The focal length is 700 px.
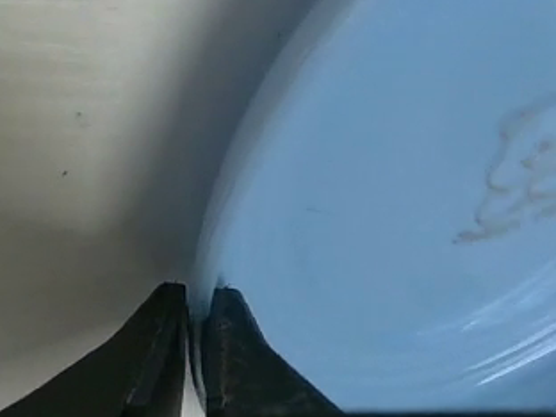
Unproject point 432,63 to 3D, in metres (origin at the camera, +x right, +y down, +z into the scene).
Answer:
(0.030, -0.029, 0.142)

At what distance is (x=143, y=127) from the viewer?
0.399ft

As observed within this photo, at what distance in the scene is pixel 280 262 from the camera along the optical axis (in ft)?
0.517

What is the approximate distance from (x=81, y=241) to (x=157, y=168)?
0.80 inches

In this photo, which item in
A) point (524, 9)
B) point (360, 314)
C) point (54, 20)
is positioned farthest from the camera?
point (360, 314)

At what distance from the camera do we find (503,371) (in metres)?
0.231

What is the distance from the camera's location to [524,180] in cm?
18.4

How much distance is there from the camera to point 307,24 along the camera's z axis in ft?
0.414

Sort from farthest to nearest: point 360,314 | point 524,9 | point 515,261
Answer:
point 515,261 → point 360,314 → point 524,9

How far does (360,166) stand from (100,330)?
6.6 cm

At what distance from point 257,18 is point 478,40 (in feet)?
0.163

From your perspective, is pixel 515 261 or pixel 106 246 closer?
pixel 106 246

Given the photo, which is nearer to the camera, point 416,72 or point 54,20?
point 54,20

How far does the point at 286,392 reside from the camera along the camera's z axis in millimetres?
87

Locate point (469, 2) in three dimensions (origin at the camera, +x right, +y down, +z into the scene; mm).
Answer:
(36, -39, 137)

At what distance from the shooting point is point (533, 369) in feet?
0.770

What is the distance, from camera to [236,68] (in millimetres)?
125

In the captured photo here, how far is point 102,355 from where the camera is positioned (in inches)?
3.91

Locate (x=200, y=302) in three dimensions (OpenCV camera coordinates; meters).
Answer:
(-0.016, 0.019, 0.142)

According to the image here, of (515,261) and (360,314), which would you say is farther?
(515,261)

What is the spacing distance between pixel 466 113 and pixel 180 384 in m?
0.084

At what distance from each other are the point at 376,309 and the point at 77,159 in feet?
0.329

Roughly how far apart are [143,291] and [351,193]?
50mm
